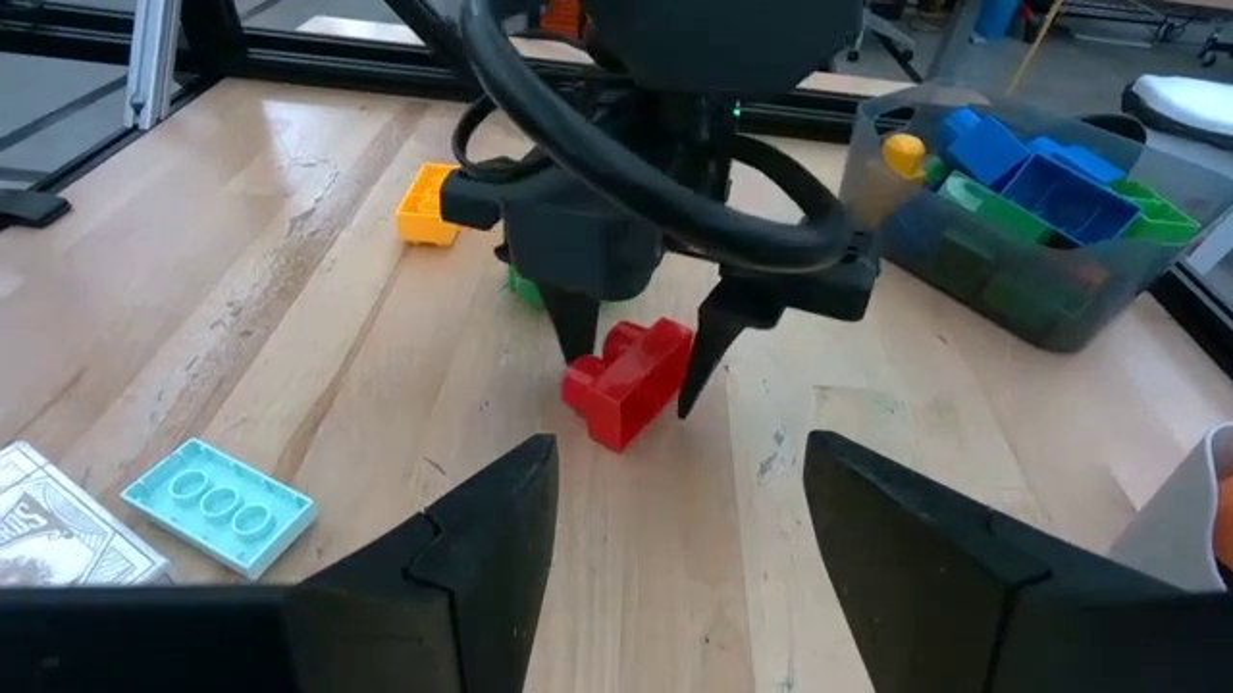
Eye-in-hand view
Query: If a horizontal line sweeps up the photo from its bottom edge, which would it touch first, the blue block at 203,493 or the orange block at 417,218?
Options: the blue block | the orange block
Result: the blue block
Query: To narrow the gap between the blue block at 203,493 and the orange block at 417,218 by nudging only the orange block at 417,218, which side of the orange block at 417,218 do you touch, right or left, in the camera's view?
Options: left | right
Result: right
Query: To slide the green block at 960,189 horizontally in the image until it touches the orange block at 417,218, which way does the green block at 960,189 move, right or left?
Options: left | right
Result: left
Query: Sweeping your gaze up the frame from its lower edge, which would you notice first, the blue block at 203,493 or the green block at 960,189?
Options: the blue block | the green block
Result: the blue block
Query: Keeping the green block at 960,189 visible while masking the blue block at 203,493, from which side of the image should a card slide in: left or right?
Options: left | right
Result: left
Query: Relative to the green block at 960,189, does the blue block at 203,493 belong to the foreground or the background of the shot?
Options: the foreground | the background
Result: the foreground
